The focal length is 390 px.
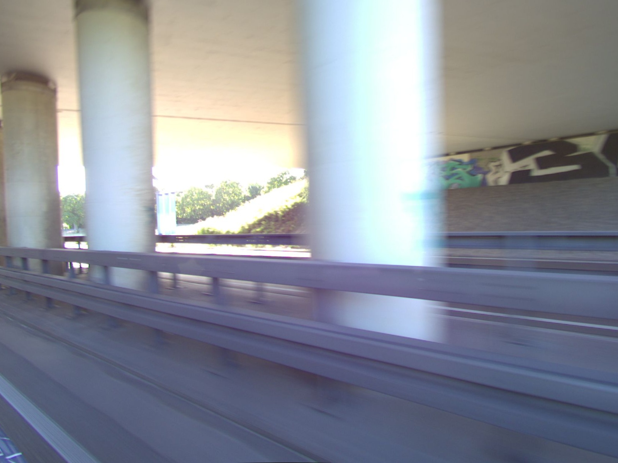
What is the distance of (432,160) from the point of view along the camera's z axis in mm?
27313

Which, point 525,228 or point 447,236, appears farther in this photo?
point 447,236

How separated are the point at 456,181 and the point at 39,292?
24.4m

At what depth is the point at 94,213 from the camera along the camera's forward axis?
6.43 metres

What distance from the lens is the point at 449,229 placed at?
22163 millimetres

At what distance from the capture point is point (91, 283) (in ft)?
31.3

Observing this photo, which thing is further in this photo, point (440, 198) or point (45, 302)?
point (440, 198)

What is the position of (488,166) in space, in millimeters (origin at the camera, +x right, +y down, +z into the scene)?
(11345, -4044, 25171)

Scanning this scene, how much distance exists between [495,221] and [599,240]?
61.4ft

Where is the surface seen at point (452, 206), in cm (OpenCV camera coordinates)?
(865, -143, 2387)

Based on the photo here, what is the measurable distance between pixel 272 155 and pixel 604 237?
2126cm

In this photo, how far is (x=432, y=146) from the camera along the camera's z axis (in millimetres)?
24219

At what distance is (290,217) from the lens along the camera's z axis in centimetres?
3145

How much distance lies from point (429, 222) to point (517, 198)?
4806 mm

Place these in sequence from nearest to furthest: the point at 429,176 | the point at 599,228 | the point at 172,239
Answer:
the point at 599,228, the point at 172,239, the point at 429,176

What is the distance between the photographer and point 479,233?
68.7 feet

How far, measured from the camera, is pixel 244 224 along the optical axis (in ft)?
110

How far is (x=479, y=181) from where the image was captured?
2549 cm

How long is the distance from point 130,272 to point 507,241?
18383 millimetres

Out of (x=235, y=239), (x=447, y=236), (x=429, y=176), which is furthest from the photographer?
(x=429, y=176)

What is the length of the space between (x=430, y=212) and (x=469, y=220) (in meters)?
2.64

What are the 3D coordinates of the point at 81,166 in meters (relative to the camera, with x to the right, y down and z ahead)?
(-4.03, -1.11, 6.59)

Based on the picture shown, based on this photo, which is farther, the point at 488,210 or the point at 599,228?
the point at 488,210
